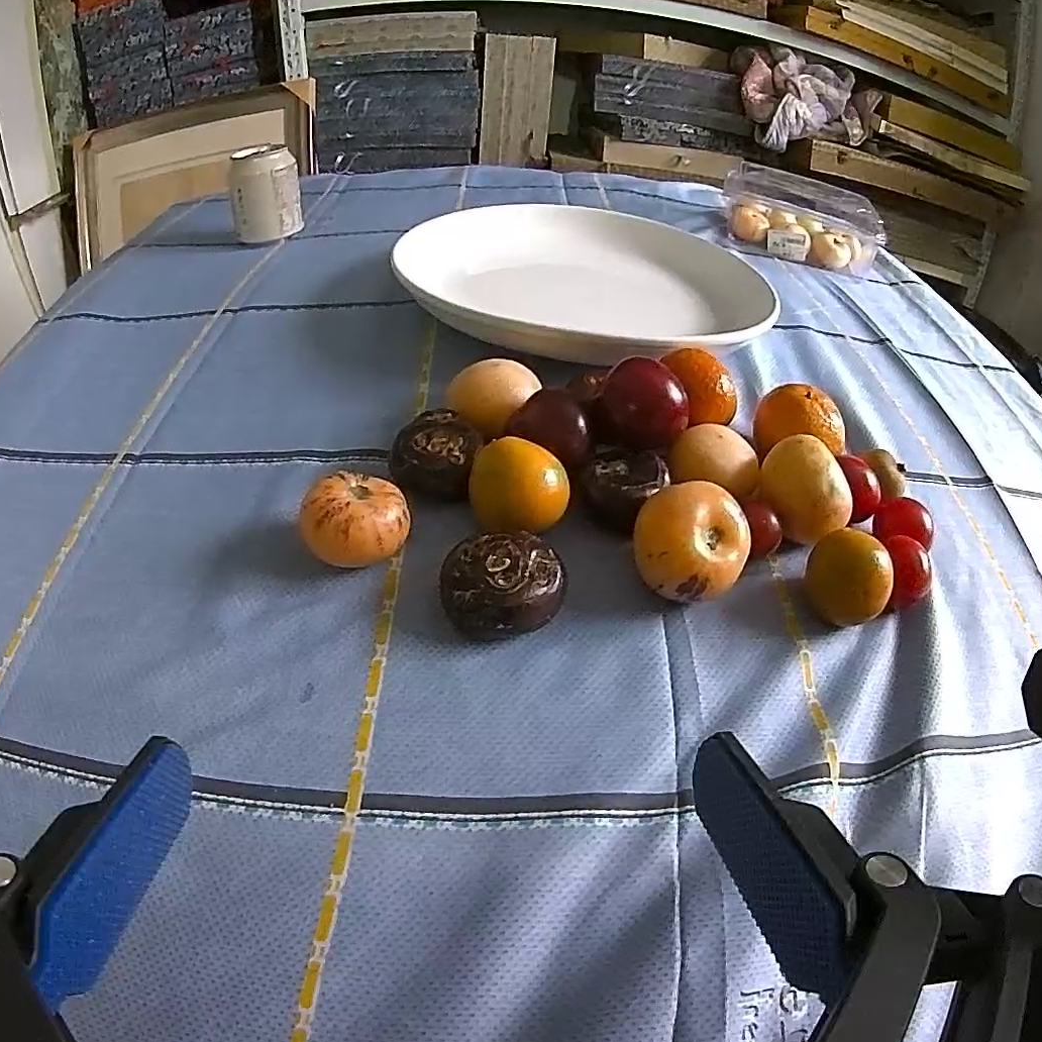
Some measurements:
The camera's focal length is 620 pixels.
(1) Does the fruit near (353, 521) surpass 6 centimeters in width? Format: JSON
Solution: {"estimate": false}
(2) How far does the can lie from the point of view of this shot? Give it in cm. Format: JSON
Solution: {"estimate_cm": 45.3}
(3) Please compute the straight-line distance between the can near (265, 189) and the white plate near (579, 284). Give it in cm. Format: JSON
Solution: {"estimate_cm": 28.7}
